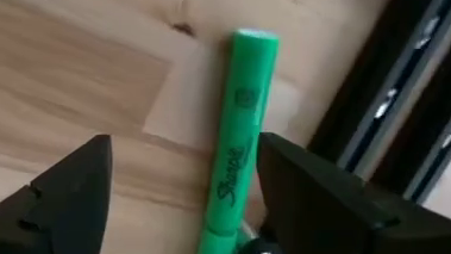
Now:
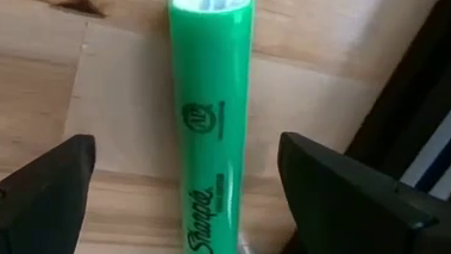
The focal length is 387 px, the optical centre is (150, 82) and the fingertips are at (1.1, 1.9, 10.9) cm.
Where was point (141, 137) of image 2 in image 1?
[196, 118]
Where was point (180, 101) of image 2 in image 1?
[233, 89]
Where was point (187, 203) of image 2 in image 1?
[223, 159]
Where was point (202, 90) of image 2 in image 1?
[250, 81]
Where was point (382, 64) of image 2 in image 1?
[330, 90]
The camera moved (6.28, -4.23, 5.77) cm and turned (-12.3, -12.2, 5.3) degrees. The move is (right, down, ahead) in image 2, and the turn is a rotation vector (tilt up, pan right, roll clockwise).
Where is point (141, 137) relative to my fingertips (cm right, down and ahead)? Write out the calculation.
In image 1: (196, 118)
Lens distortion: small
Without the rotation = (196, 118) rotated by (12.3, 12.2, -5.3) degrees = (283, 25)
Shift in x = 283 - 141 = 142 px
Pixels from centre = 283 - 150 = 133 px
Depth = (focal length · move right - pixels from centre · move ahead) / shift = (387 · 6.28 - 133 · 5.77) / 142 = (2430.36 - 767.41) / 142 = 1662.95 / 142 = 11.7 cm
Right of the camera = (x - centre x) · depth / focal length = (141 - 150) · 11.7 / 387 = -0.3 cm
Down from the camera = (y - centre y) · depth / focal length = (137 - 82) · 11.7 / 387 = 1.7 cm
Offset = (right, down, depth) - fingertips = (-0.3, 1.7, 11.7) - (1.1, 1.9, 10.9) = (-1.4, -0.2, 0.8) cm
Is that point where the fingertips would close? maybe
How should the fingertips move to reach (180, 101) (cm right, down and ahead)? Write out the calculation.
In image 1: (233, 89)
Lens distortion: small
Without the rotation = (233, 89) rotated by (12.3, 12.2, -5.3) degrees = (324, -11)
Shift in x = 324 - 180 = 144 px
Pixels from centre = 324 - 150 = 174 px
Depth = (focal length · move right - pixels from centre · move ahead) / shift = (387 · 6.28 - 174 · 5.77) / 144 = (2430.36 - 1003.98) / 144 = 1426.38 / 144 = 9.9 cm
Right of the camera = (x - centre x) · depth / focal length = (180 - 150) · 9.9 / 387 = 0.8 cm
Down from the camera = (y - centre y) · depth / focal length = (101 - 82) · 9.9 / 387 = 0.5 cm
Offset = (right, down, depth) - fingertips = (0.8, 0.5, 9.9) - (1.1, 1.9, 10.9) = (-0.3, -1.4, -1.0) cm
Is that point where the fingertips would close? maybe
